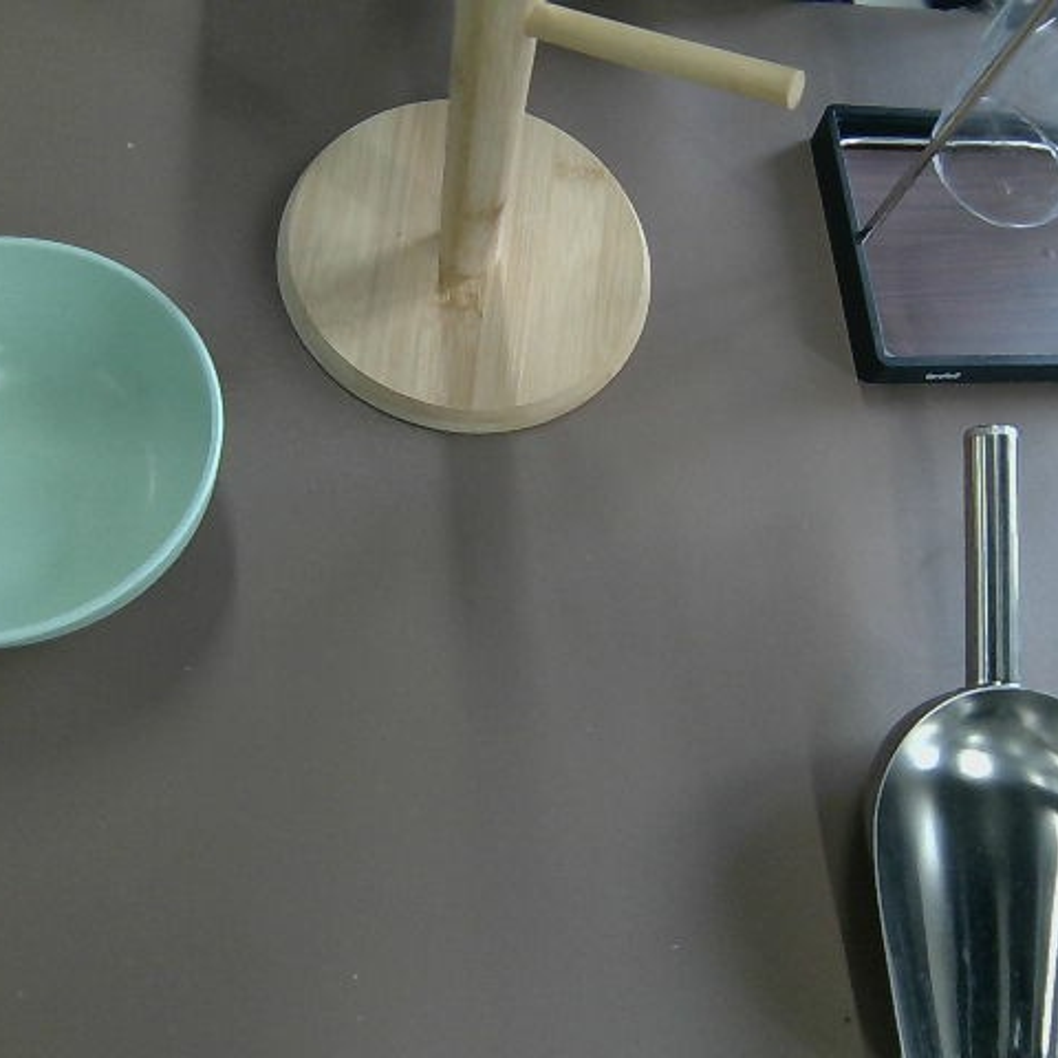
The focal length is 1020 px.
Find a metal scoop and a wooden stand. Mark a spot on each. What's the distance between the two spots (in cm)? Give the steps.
Metal scoop: at (1006, 810), depth ≈ 35.4 cm
Wooden stand: at (468, 274), depth ≈ 39.8 cm
Gap across the image ≈ 27.5 cm
Depth gap = 39.8 − 35.4 = 4.4 cm
Distance = √(gap across the image² + depth gap²) = √(27.5² + 4.4²) = 27.8 cm
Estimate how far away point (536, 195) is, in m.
0.420
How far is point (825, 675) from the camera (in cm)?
38.5
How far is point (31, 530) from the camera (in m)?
0.344
